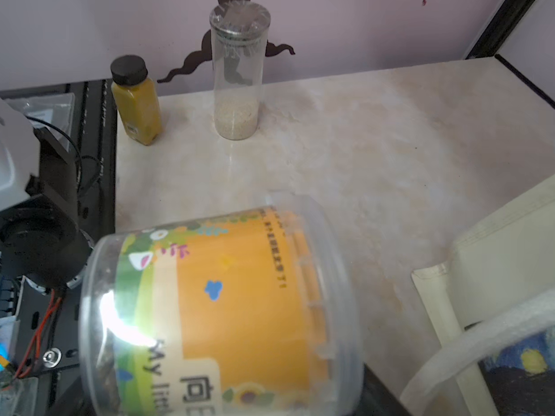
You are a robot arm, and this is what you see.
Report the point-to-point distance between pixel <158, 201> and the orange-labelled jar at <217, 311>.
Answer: Just about 33.5 cm.
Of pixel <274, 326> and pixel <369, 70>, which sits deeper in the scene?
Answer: Pixel <369, 70>, I'd say.
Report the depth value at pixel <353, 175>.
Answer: 44.7 cm, roughly.
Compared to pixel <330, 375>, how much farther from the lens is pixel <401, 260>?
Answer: Depth difference is 31.2 cm.
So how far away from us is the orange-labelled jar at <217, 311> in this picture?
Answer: Close to 7.0 cm.
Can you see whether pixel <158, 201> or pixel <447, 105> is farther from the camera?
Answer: Pixel <447, 105> is the more distant one.
